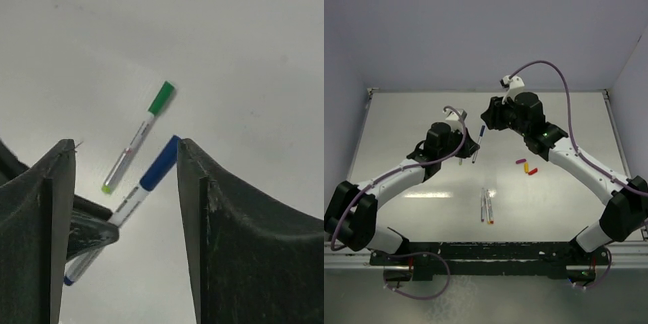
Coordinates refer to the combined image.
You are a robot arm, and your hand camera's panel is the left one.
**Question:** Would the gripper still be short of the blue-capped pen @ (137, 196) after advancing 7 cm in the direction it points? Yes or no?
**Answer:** no

